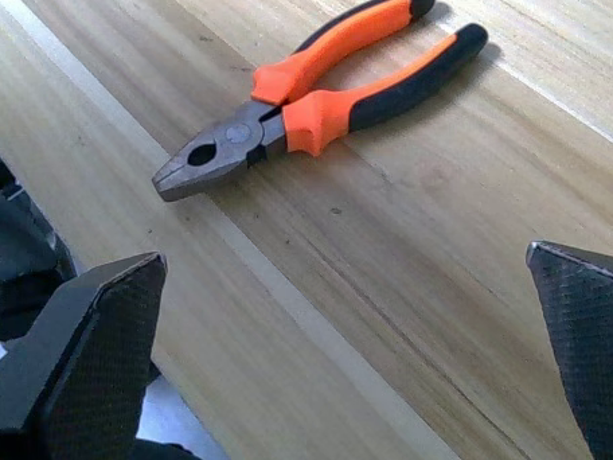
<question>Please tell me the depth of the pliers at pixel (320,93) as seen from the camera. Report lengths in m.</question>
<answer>Estimated at 0.211 m.</answer>
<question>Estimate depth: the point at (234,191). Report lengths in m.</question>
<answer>It's 0.206 m away.</answer>
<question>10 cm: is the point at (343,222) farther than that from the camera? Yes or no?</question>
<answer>Yes.</answer>
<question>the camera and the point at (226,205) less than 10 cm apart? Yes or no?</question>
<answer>No.</answer>
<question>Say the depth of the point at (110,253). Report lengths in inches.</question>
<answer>Roughly 7.6 in from the viewpoint.</answer>
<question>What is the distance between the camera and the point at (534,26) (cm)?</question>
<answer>I'd estimate 25.2 cm.</answer>
